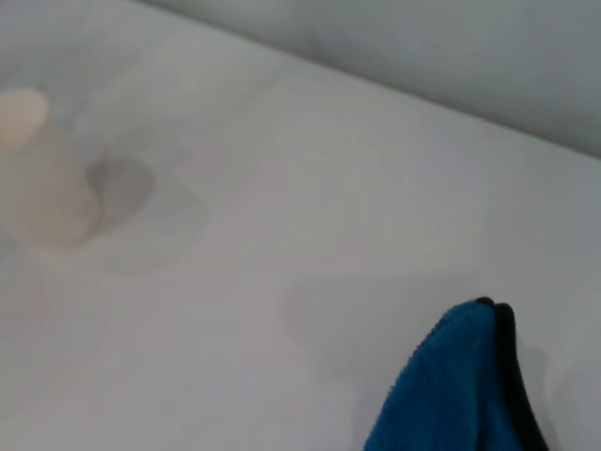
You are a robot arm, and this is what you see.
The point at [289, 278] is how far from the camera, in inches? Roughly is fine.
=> 13 in.
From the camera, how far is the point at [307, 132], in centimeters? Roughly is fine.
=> 42 cm.
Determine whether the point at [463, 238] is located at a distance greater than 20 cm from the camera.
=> Yes.
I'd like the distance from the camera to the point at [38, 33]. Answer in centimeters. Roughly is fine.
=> 58 cm.
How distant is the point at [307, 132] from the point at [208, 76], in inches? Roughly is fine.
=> 5 in.
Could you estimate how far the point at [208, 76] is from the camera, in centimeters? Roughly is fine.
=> 48 cm.
